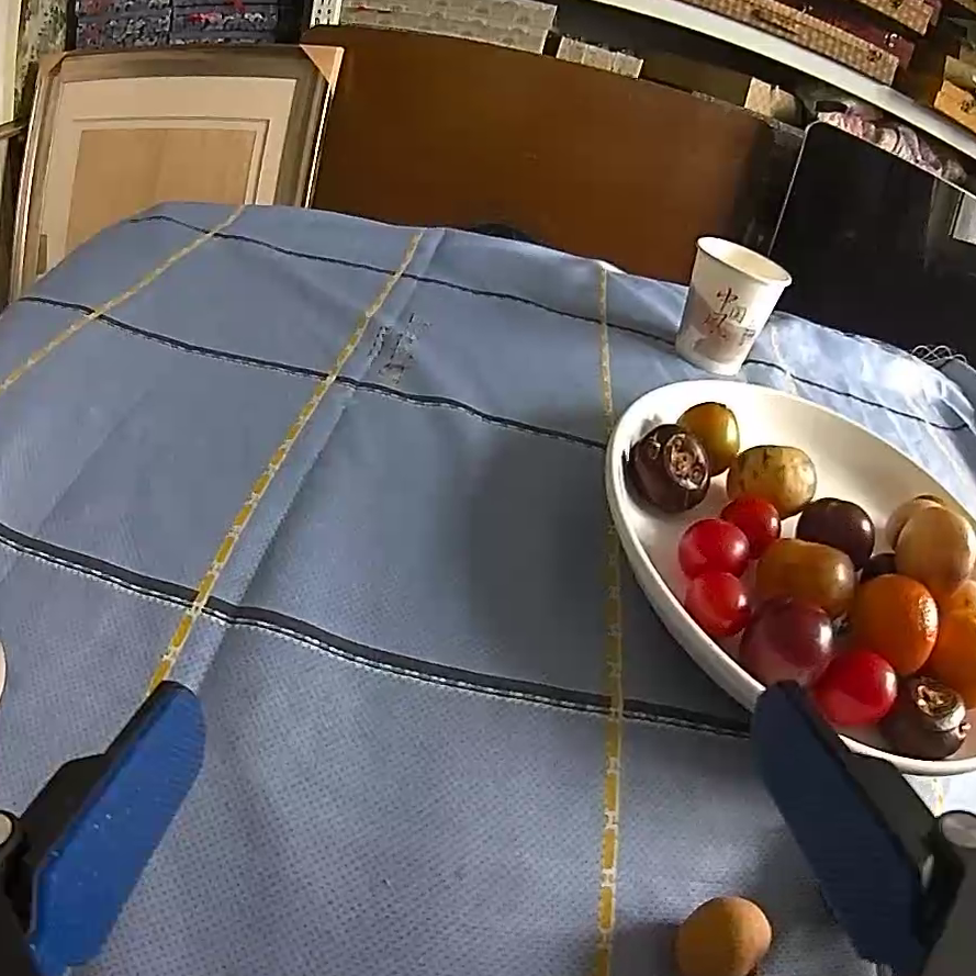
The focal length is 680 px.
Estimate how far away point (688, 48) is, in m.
1.074
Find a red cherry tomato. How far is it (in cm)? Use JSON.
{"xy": [715, 598], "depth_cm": 24.9}
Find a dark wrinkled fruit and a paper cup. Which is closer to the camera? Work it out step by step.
Dark wrinkled fruit: pixel (665, 464), depth ≈ 30.1 cm
Paper cup: pixel (733, 291), depth ≈ 42.6 cm
Compare the depths: 30.1 < 42.6
Closer to the camera: dark wrinkled fruit
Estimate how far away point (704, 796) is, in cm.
21.4
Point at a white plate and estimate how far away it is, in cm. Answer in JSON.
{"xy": [861, 469], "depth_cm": 37.4}
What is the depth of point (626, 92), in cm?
105.6
